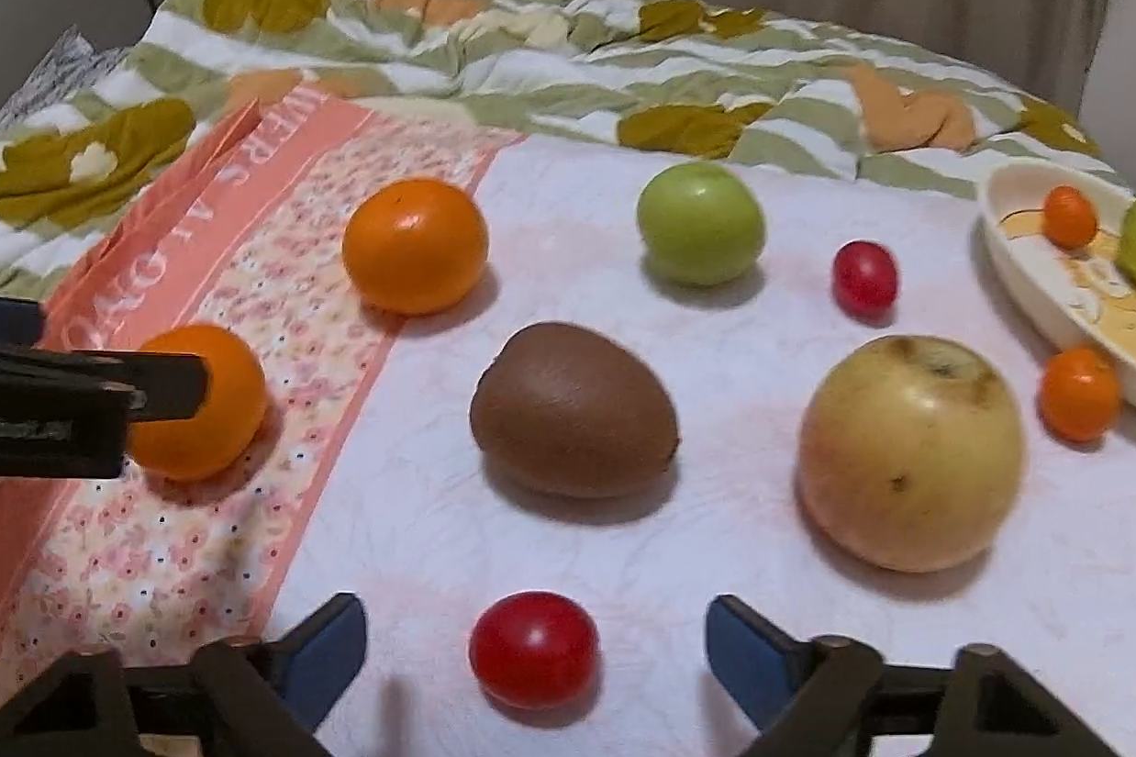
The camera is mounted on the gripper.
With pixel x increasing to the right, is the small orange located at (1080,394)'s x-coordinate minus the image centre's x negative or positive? positive
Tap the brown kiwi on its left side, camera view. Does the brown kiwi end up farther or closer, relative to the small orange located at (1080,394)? closer
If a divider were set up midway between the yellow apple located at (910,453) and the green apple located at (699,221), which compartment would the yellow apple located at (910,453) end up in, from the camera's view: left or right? right
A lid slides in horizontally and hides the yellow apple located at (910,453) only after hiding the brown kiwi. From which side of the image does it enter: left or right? left
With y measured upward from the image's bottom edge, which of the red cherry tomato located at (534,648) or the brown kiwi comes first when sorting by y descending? the brown kiwi
